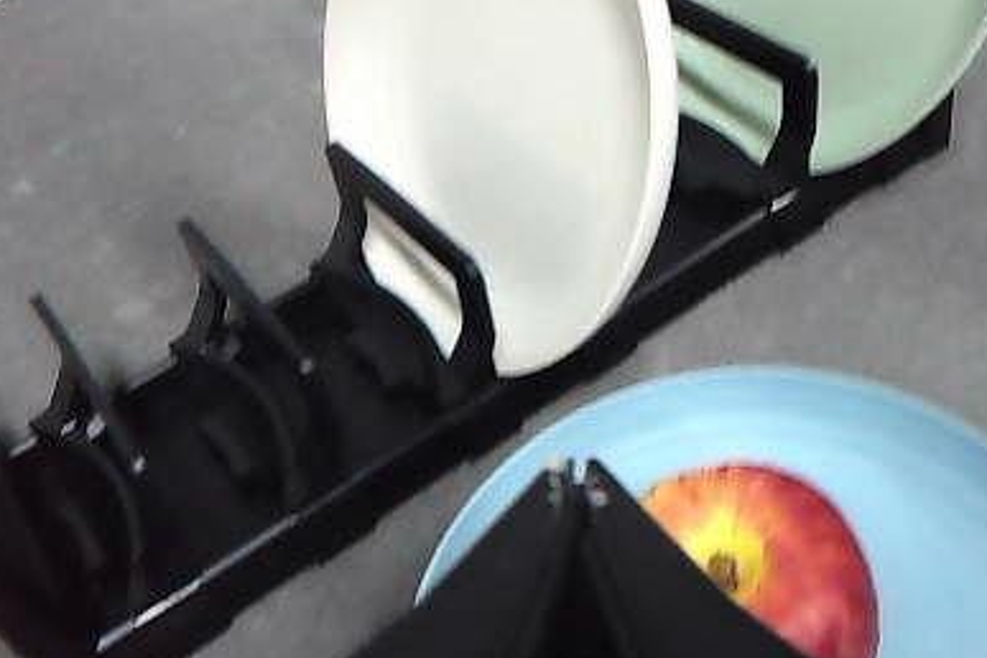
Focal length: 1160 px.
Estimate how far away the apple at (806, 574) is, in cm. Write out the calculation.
Actual span ≈ 6.1 cm
Opposite edges: (702, 470), (877, 645)
Apparent span = √((877 − 702)² + (645 − 470)²) = 247 px
Depth = focal length × actual span ÷ apparent span = 1160 × 6.1 ÷ 247 = 28.6 cm
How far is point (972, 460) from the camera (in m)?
0.36
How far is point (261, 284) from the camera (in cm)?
51.1
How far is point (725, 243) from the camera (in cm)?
45.5
